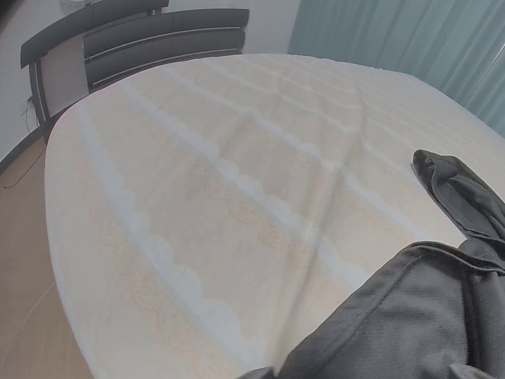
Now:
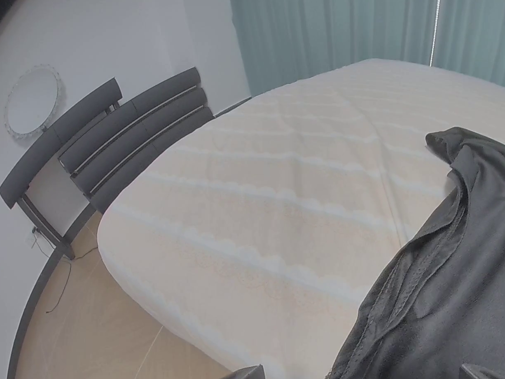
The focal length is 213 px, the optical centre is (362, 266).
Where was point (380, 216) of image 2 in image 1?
[299, 215]
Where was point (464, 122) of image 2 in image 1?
[465, 159]
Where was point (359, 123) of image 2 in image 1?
[352, 112]
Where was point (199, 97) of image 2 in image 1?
[236, 40]
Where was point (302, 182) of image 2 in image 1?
[239, 142]
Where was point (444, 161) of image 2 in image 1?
[423, 187]
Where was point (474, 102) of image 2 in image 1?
[486, 150]
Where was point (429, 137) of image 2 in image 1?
[418, 153]
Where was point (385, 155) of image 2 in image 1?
[355, 151]
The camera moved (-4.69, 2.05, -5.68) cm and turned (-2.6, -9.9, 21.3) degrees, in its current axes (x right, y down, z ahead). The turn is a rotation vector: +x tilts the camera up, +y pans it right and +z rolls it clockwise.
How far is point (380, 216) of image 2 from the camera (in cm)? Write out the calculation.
In image 1: (299, 215)
Lens distortion: small
Corrected for the turn = (299, 215) rotated by (2.6, 9.9, -21.3) degrees = (321, 226)
Shift in x = 321 - 380 = -59 px
Pixels from centre = 321 - 362 = -41 px
Depth = (focal length * move right - pixels from centre * move ahead) / shift = (213 * (-4.69) - (-41) * (-5.68)) / (-59) = (-998.97 - 232.88) / (-59) = -1231.85 / (-59) = 20.9 cm
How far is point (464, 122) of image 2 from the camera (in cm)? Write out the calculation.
In image 1: (465, 159)
Lens distortion: too large to triangulate
Depth by eye ≈ 35.4 cm
